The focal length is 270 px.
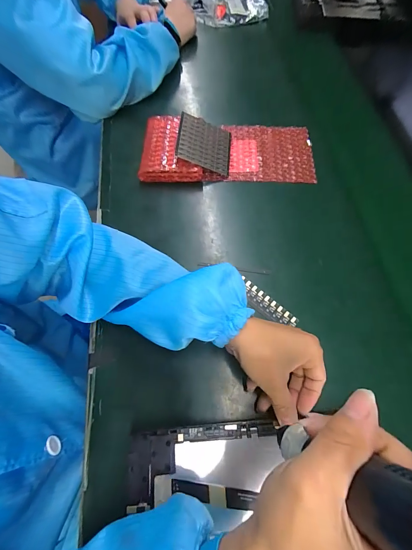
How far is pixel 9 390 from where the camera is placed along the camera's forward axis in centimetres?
26.7

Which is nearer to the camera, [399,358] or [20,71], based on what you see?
[399,358]

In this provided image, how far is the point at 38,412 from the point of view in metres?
0.29

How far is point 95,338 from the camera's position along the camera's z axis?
0.33 m

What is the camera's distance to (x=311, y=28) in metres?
0.63

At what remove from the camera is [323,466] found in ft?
0.42

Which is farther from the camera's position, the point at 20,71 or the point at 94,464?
the point at 20,71

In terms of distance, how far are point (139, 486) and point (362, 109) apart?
1040mm

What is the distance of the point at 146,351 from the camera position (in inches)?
13.12

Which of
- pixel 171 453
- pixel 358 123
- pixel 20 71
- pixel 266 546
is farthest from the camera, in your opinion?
pixel 358 123

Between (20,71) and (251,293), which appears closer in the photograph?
(251,293)

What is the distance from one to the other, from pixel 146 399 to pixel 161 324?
0.11 meters

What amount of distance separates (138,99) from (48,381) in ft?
1.58

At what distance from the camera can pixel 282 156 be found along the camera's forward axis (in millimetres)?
437

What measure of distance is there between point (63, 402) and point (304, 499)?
0.30 metres

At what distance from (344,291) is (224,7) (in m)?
0.69

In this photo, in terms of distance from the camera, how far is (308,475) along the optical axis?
0.13m

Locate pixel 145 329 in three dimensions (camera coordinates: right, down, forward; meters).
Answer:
(-0.060, 0.054, 0.267)

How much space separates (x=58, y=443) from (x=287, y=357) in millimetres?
267

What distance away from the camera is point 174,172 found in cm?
40.5

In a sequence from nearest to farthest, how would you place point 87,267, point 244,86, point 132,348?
1. point 87,267
2. point 132,348
3. point 244,86

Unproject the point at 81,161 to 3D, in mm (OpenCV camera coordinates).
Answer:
(-334, -302, 720)

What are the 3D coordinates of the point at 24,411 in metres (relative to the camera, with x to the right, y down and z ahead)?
(-0.188, 0.141, 0.279)
